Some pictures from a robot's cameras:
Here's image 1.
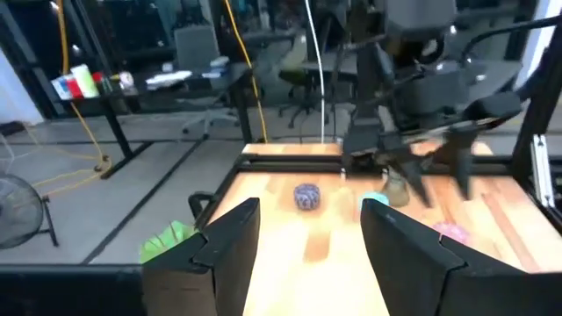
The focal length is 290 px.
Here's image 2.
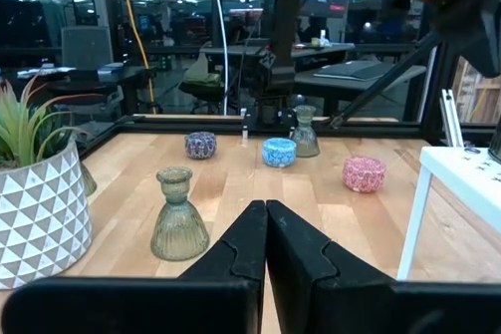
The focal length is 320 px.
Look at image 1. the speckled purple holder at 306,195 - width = 2.4 inches
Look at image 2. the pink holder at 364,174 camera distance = 19.4 inches
